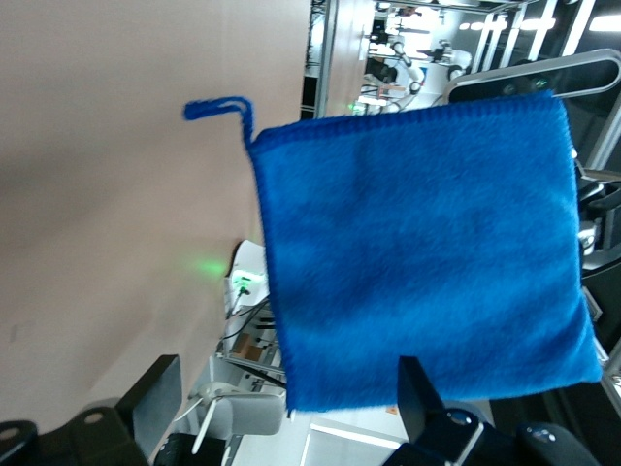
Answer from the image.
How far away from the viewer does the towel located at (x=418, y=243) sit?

16.6 cm.

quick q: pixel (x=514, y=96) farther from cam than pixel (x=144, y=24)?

No.

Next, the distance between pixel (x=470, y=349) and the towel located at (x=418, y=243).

5.6 cm.

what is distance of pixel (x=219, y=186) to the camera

88.1 cm.

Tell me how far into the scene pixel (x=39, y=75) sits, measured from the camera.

38.4 cm.

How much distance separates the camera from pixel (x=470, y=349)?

17.3 cm.

